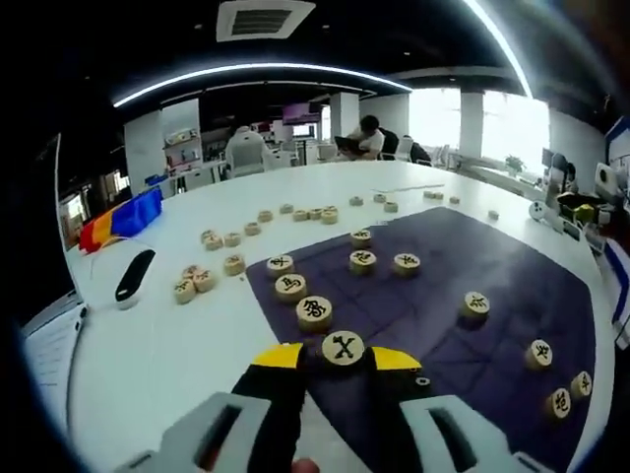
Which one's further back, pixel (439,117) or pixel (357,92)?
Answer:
pixel (357,92)
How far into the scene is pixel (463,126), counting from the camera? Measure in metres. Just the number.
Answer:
3.41
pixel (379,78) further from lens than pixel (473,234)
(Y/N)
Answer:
Y
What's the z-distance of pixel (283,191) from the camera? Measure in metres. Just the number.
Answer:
0.50
